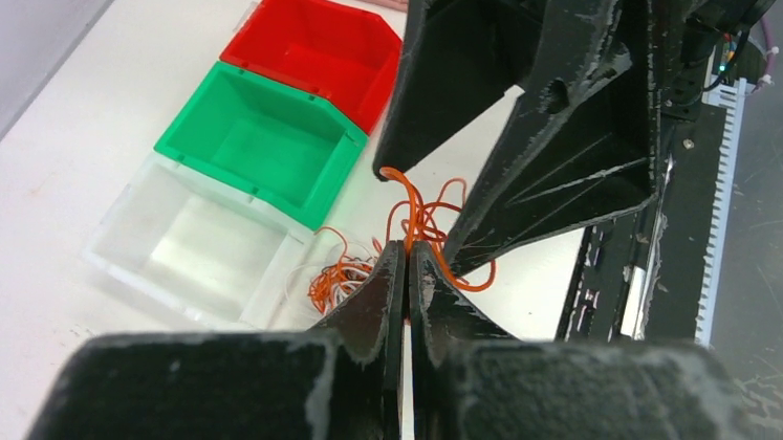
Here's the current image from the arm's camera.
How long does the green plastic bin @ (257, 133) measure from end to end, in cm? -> At its longest, the green plastic bin @ (257, 133) measures roughly 18.4 cm.
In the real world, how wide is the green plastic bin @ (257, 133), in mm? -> The green plastic bin @ (257, 133) is roughly 118 mm across.
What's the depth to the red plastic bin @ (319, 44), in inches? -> The range from the camera to the red plastic bin @ (319, 44) is 22.6 in.
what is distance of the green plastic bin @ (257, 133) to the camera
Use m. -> Relative to the camera, the green plastic bin @ (257, 133) sits at a depth of 0.542 m.
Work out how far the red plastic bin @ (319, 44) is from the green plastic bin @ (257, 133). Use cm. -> The 3D distance between the red plastic bin @ (319, 44) and the green plastic bin @ (257, 133) comes to 13.9 cm.
